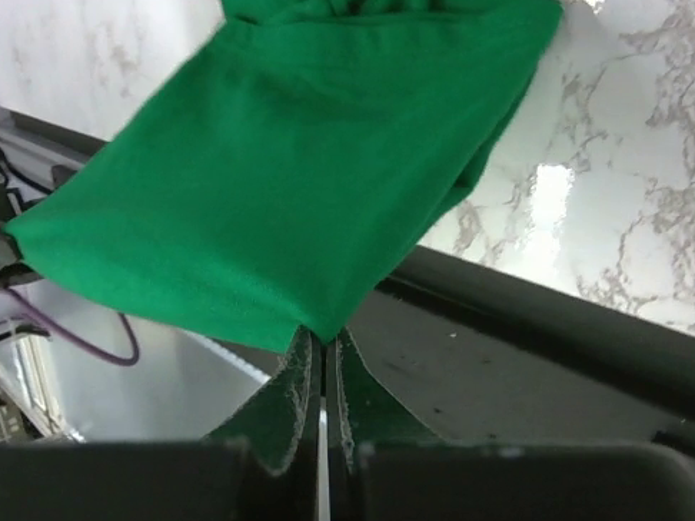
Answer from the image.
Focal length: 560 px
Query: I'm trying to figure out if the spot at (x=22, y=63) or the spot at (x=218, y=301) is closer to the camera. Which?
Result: the spot at (x=218, y=301)
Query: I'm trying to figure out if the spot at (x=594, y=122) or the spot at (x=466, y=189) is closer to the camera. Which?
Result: the spot at (x=594, y=122)
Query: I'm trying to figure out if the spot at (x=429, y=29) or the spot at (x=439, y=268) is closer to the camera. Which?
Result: the spot at (x=429, y=29)
